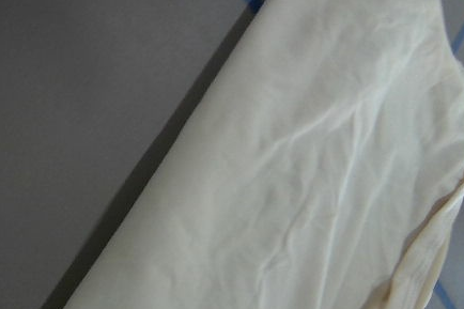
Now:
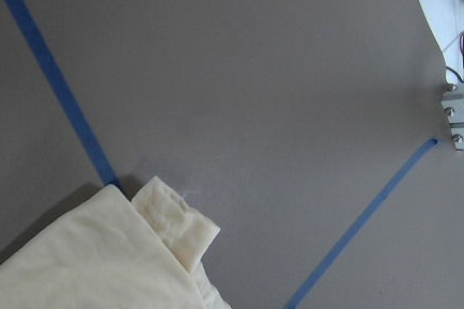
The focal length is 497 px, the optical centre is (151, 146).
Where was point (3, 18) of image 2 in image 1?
out of view
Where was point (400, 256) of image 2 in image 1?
out of view
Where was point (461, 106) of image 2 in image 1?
out of view
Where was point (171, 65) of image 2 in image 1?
out of view
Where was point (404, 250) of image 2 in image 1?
out of view
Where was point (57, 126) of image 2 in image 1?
out of view
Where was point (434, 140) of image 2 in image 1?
out of view
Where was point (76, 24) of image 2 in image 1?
out of view
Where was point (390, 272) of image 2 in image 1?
out of view
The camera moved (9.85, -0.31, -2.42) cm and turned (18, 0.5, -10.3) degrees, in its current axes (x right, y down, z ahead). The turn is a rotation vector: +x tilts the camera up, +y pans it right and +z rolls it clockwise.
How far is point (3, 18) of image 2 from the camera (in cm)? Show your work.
Same point in image 1: out of view, so can't triangulate
Depth: about 27.9 cm
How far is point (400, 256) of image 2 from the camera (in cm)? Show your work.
Same point in image 1: out of view, so can't triangulate
Depth: about 48.8 cm
